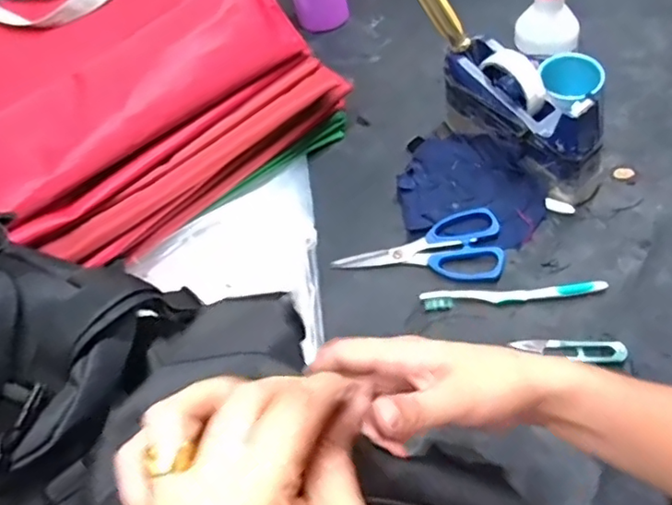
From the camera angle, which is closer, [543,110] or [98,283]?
[98,283]

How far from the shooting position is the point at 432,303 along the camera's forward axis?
0.566 m

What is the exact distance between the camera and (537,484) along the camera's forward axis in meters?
0.442

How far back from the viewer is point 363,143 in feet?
2.366

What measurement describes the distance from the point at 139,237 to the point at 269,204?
0.444 ft

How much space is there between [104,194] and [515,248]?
41.1cm

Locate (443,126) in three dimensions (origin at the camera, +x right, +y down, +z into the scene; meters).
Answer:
(0.138, -0.159, 0.700)

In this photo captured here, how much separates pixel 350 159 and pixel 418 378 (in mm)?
436

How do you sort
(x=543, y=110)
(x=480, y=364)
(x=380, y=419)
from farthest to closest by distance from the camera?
(x=543, y=110), (x=480, y=364), (x=380, y=419)

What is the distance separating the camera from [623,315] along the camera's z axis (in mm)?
513

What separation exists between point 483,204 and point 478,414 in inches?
14.04

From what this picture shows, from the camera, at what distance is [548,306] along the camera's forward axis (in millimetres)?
536

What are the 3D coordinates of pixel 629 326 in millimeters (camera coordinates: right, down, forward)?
(275, 70, 506)

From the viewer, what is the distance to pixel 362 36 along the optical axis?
33.37 inches

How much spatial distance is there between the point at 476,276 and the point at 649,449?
270 millimetres

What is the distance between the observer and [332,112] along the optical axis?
70.1 cm

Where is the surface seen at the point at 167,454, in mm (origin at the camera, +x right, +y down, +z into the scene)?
(-55, 69, 222)

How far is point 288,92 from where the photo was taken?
66.2 centimetres

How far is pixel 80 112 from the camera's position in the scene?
0.591 meters

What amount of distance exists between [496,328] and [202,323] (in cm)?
31.2

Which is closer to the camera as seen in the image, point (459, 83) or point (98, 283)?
point (98, 283)

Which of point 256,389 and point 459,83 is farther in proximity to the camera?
point 459,83

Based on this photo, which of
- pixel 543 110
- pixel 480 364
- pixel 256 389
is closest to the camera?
pixel 256 389
